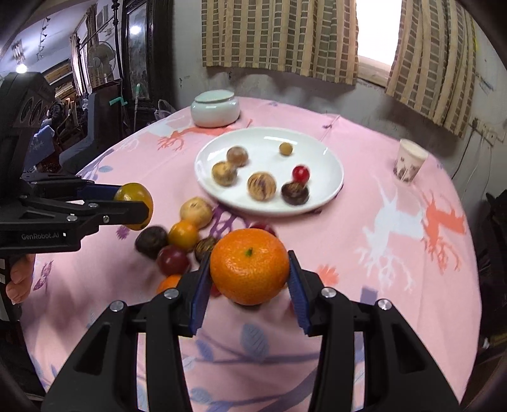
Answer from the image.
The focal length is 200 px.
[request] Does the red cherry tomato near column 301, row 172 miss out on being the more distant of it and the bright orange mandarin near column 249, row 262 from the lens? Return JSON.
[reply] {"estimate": "no"}
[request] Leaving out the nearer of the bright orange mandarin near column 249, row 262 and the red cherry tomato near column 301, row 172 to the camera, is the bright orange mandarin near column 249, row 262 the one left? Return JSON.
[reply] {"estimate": "no"}
